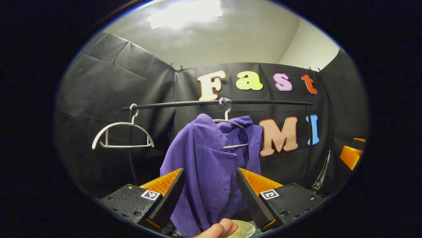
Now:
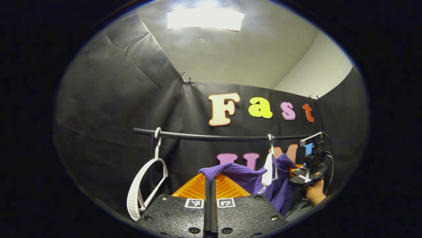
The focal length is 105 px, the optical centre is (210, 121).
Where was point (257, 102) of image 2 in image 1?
[246, 76]
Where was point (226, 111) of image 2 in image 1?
[213, 88]
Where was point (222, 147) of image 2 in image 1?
hidden
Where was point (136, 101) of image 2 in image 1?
[129, 93]
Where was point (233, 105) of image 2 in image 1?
[219, 81]
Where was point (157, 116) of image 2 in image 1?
[150, 100]
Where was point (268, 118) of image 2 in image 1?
[258, 90]
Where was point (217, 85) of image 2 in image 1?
[206, 67]
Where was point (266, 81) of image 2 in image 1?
[267, 57]
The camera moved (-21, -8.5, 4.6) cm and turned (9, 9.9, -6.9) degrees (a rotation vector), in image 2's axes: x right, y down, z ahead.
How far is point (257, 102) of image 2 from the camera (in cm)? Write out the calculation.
Match in image 1: (246, 76)
Lens distortion: too large to triangulate
Depth by eye ~ 83.6 cm
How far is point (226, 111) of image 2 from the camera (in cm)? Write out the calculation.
Match in image 1: (213, 88)
Lens distortion: too large to triangulate
Depth by eye ~ 79.7 cm
